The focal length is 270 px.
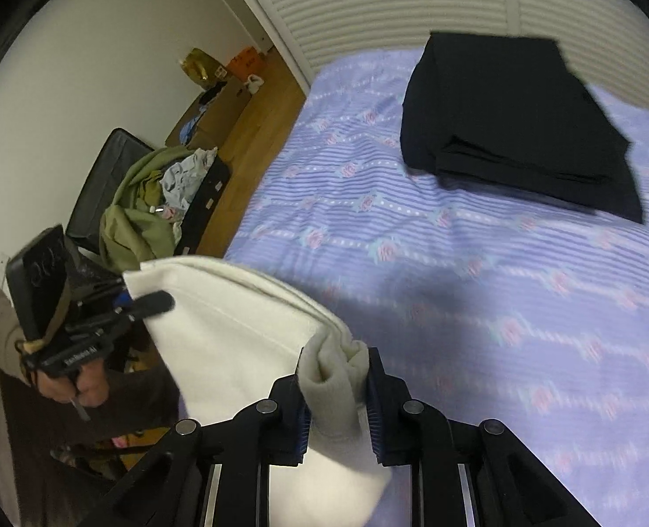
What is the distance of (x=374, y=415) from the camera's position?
0.078 m

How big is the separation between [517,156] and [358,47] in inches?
36.13

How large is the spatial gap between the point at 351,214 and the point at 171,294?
0.626 feet

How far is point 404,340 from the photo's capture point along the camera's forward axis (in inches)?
8.02

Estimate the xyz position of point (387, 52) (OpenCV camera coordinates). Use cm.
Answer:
(10.9, -39.1, 37.9)

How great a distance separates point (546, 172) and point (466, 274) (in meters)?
0.126

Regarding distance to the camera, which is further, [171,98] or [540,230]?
[171,98]

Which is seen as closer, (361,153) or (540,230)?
(540,230)

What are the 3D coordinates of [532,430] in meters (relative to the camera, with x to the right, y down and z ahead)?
(0.154, 0.122, 0.128)

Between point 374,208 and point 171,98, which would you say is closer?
point 374,208

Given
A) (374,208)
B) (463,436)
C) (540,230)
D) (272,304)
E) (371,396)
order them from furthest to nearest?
(374,208)
(540,230)
(272,304)
(371,396)
(463,436)

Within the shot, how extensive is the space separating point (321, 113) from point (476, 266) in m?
0.329

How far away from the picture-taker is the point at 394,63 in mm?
358

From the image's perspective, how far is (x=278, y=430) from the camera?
0.222 feet

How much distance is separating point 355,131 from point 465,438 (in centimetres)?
35.1

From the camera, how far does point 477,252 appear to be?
0.664 feet

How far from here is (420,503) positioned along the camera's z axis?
37 mm

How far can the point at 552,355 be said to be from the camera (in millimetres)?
144

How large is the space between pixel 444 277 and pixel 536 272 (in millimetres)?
82

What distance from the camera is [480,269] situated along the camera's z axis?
0.645 ft

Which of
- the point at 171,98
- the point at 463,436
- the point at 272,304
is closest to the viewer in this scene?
the point at 463,436

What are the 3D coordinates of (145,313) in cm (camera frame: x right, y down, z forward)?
(-15.8, 4.1, 20.0)

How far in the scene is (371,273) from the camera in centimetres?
23.8
